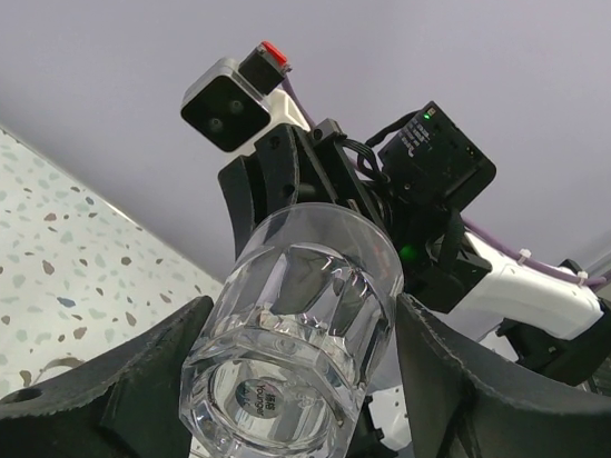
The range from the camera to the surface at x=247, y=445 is 10.7 centimetres.
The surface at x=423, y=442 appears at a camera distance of 10.6 centimetres.
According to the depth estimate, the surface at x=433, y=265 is 31.5 centimetres from the camera.
